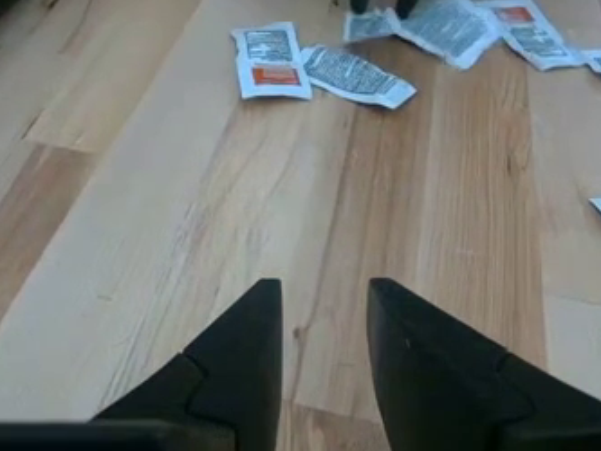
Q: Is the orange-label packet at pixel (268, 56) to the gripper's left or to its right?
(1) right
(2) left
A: (2)
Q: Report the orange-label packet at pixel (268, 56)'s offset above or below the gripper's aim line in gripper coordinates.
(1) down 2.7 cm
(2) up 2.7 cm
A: (2)
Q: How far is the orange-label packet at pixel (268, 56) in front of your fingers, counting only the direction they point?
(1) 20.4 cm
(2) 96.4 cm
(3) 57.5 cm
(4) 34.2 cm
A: (1)
